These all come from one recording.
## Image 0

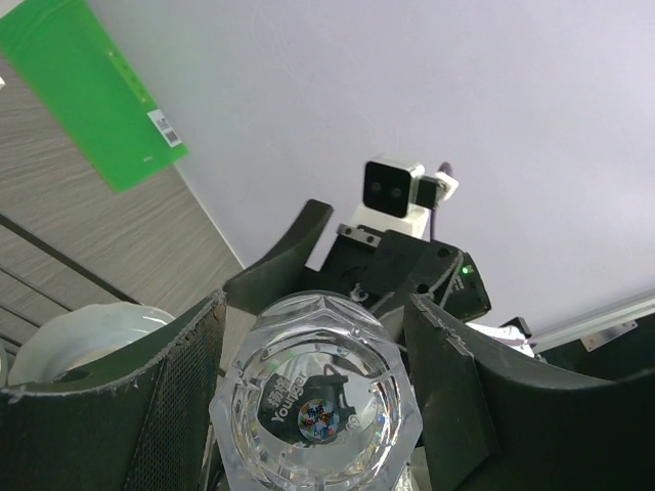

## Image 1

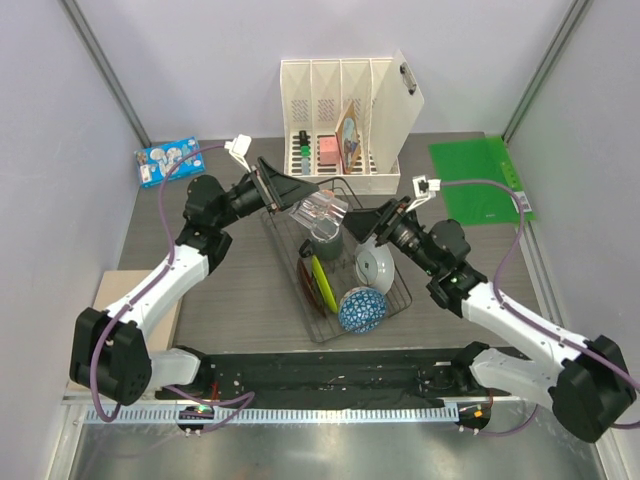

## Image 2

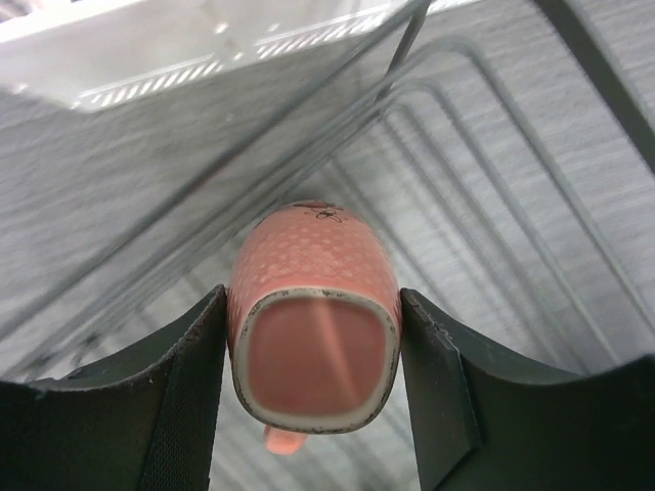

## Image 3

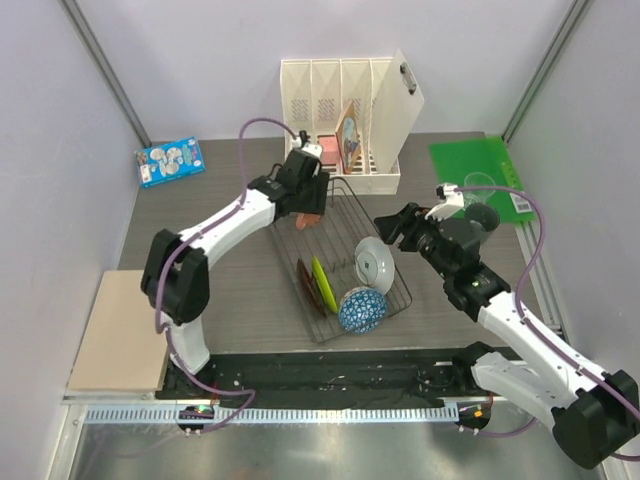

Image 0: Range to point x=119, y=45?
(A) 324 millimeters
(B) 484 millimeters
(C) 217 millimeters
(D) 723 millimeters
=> (D)
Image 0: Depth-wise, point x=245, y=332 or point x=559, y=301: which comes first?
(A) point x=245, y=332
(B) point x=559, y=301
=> (A)
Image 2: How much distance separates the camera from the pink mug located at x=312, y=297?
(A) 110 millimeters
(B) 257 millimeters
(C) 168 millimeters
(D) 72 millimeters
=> (A)
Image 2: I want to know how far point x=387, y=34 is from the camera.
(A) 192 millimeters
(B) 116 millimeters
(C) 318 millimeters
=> (A)
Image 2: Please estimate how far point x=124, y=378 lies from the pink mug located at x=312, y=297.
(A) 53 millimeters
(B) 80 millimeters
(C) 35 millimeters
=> (A)
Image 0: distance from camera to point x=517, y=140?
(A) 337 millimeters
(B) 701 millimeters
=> (B)
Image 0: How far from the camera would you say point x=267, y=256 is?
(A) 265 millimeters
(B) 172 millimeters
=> (A)
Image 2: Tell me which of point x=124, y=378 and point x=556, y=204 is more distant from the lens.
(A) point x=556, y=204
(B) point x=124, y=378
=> (A)
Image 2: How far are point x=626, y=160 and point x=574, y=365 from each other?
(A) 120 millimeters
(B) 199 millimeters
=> (A)
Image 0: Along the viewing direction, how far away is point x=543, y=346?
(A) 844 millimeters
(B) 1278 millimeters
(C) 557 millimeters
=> (A)
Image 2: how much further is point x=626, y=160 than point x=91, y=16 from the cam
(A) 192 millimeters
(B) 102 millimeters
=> (B)
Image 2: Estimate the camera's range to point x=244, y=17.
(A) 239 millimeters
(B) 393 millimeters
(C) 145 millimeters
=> (C)
